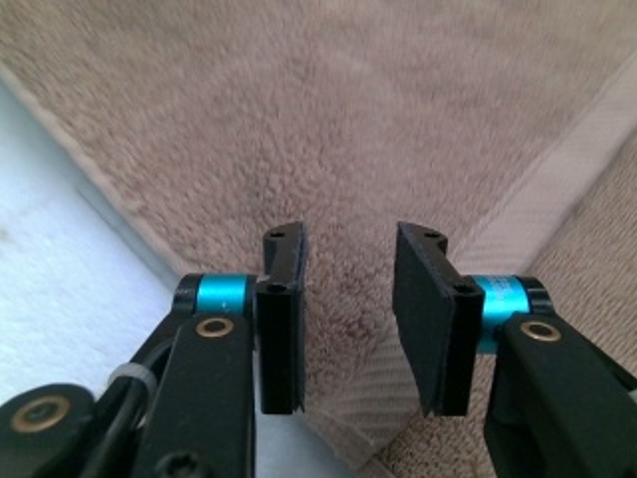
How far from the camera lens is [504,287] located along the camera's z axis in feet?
0.262

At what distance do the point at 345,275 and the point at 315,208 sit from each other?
25mm

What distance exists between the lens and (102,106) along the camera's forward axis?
5.68 inches

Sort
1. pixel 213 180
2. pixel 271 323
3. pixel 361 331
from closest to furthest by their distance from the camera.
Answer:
pixel 271 323
pixel 361 331
pixel 213 180

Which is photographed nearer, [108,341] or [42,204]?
[108,341]

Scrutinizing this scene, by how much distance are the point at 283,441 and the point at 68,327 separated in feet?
0.232

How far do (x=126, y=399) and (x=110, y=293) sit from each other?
7.4 cm

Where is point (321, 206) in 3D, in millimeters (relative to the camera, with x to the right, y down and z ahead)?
(1, -10, 129)

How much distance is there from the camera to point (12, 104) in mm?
162

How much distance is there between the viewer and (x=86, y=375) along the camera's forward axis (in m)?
0.114

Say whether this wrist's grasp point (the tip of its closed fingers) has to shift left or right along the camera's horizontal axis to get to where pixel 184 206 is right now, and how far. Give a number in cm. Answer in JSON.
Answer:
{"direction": "left", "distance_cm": 4.6}

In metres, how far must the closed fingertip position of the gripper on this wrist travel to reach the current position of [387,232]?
0.021

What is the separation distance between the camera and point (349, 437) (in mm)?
87

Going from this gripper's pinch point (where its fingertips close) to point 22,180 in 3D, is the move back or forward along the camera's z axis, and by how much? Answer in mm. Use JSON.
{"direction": "forward", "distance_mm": 31}

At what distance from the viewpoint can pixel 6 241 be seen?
133 mm

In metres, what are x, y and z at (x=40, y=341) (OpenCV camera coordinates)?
(-0.077, 0.029, 0.118)

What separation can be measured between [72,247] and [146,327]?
0.123ft

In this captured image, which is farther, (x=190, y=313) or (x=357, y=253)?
(x=357, y=253)

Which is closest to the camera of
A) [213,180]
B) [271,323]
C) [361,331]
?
[271,323]

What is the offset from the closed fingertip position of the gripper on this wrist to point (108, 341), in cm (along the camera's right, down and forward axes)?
(-6.6, 2.1, 0.6)

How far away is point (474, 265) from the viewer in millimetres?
122

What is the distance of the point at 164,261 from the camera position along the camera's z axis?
0.389ft

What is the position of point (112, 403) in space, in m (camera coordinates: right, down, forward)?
(-0.029, 0.023, 0.060)

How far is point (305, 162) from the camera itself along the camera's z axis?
0.138 metres

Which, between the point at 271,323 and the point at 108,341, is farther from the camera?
the point at 108,341

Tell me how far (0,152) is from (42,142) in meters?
0.014

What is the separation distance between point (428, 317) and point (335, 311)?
3.1 centimetres
